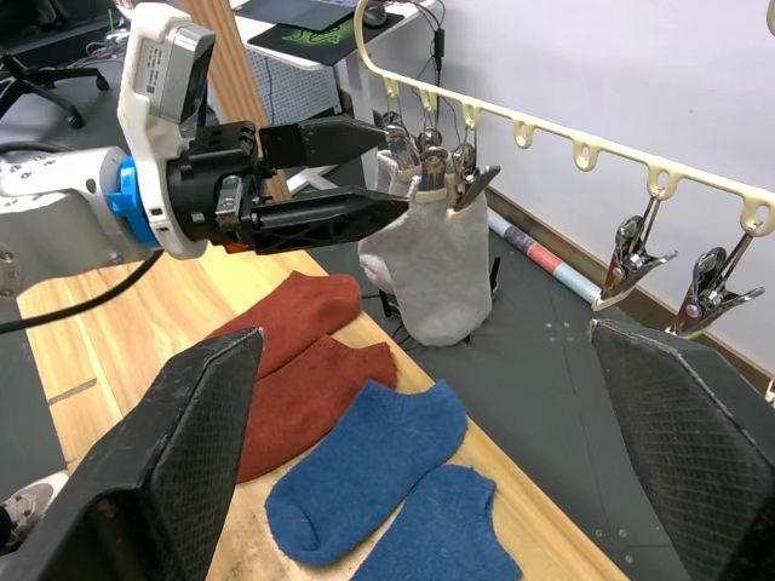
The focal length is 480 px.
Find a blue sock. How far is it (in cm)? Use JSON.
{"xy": [391, 438], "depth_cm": 37.4}
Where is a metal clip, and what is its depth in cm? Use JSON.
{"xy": [706, 301], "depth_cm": 19.1}
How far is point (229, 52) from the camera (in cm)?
48.6
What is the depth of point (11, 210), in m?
0.217
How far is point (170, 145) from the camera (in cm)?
22.5
